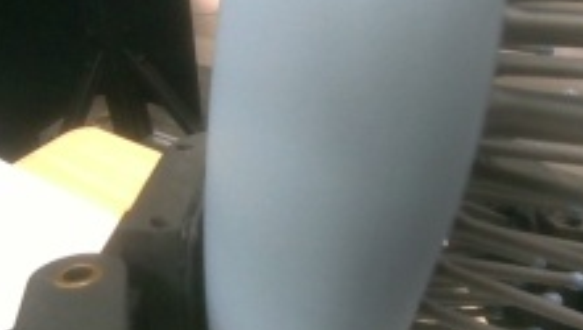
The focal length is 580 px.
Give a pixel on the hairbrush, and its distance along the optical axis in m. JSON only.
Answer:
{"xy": [338, 106], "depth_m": 0.049}

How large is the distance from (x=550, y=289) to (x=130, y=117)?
1585 millimetres

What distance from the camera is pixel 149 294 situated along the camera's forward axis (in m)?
0.08

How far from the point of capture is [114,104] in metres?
1.55

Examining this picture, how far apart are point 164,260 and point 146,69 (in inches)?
57.45

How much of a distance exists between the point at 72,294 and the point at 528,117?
5.7 centimetres

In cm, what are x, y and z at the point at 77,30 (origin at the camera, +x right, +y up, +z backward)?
(-53.6, 33.8, -141.8)

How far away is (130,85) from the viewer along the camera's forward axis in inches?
60.37

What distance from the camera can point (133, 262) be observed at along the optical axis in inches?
2.97

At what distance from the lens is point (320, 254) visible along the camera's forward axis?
0.180 feet

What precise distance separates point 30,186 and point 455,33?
18.61 inches

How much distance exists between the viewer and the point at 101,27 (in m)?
1.44

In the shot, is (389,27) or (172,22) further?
(172,22)

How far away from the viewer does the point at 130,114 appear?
1576 mm

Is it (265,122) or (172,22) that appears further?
(172,22)

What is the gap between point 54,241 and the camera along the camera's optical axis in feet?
1.34

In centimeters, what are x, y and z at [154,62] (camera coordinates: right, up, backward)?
(-35.5, 26.7, -147.3)
